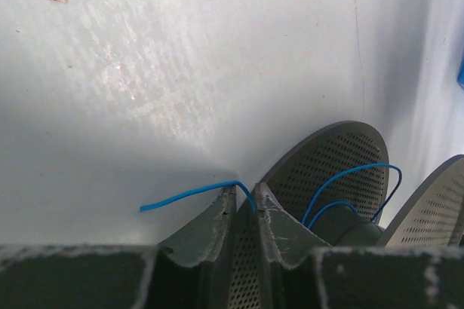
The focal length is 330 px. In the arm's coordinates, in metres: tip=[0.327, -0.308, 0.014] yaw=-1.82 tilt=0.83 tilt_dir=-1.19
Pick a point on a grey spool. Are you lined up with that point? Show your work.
Grey spool: at (428, 223)
Spot straight below the gripper: (234, 184)
Offset right in the image ≈ 0.074 m
Offset up in the image ≈ -0.024 m
Image right, in the arm's axes = (cos(yaw), sin(yaw)) = (cos(-1.82), sin(-1.82)) = (-0.247, -0.969)
Image up, in the arm's axes = (-sin(yaw), cos(yaw)) = (0.969, -0.247)
Move = offset right × image right + offset up × image up = 0.074 × (-0.247, -0.969) + (-0.024) × (0.969, -0.247) = (-0.042, -0.066) m
Target = tip + move = (0.327, -0.308) + (-0.042, -0.066) = (0.285, -0.374) m
Distance to move = √((-0.042)² + (-0.066)²) = 0.078 m
Lined up (within 0.02 m)? 0.078 ≥ 0.02, so no
